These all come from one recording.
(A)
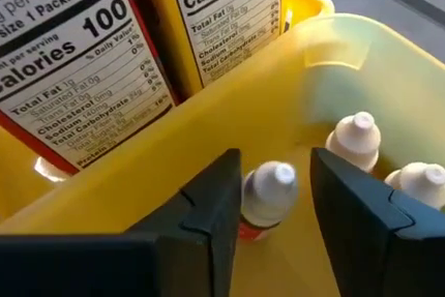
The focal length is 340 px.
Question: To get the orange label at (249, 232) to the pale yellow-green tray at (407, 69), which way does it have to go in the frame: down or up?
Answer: up

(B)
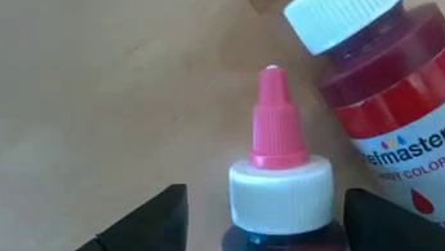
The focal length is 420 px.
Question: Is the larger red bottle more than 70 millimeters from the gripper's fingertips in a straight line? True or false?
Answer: False.

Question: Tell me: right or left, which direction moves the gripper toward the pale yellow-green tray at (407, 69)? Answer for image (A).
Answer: right

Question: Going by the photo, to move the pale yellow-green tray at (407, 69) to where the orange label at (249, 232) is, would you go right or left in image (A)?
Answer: left

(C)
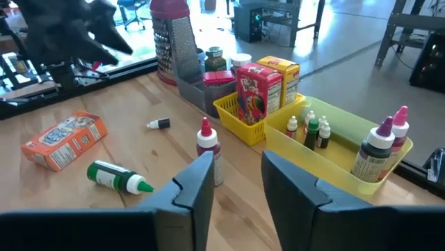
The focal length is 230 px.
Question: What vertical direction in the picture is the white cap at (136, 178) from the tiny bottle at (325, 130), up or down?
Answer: down

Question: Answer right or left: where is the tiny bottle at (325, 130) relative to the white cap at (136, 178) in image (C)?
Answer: right

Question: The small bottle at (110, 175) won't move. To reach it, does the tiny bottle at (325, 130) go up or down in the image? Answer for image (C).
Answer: down

